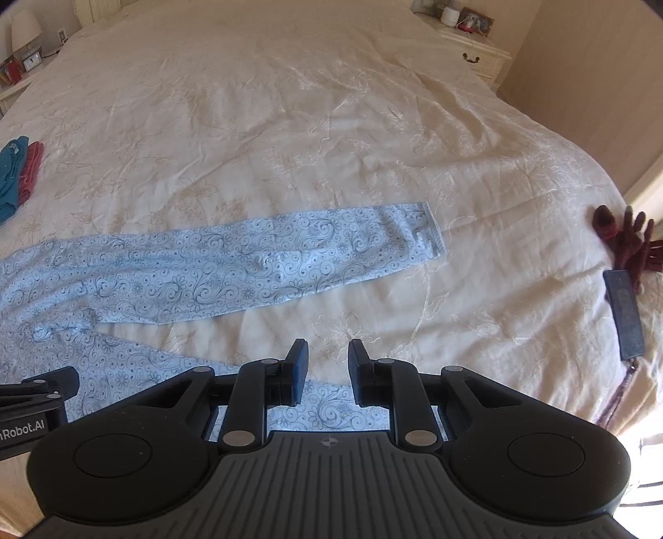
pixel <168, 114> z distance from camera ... 508 millimetres
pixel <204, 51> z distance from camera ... 663 millimetres
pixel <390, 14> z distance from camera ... 928 millimetres
